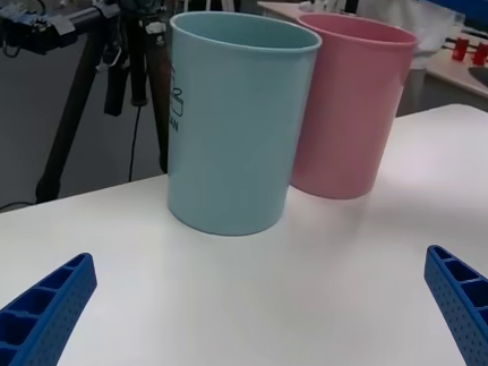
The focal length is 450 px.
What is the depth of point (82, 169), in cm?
189.3
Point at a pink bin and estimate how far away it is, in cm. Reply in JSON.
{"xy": [357, 83], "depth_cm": 49.9}
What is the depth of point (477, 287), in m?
0.134
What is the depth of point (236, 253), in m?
0.448
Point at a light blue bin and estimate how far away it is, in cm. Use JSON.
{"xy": [237, 103], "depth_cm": 39.7}
